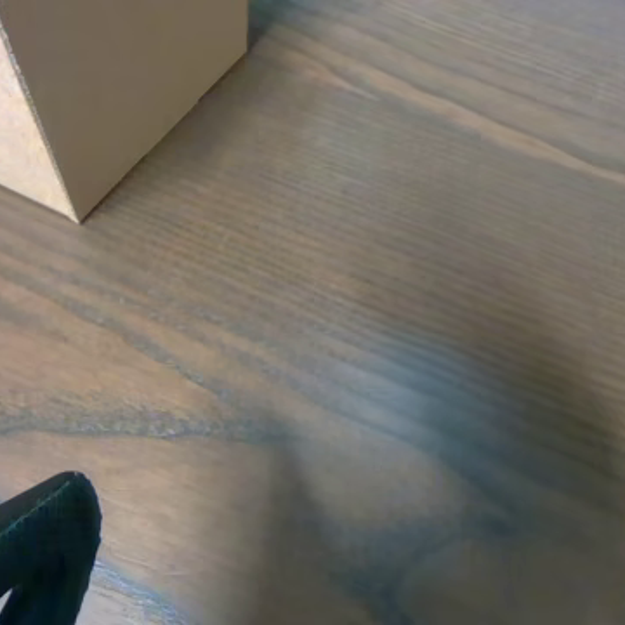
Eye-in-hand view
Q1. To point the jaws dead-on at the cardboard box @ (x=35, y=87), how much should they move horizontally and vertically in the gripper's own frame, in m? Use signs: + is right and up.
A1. -0.102, +0.062

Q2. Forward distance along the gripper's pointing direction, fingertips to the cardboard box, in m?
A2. 0.113

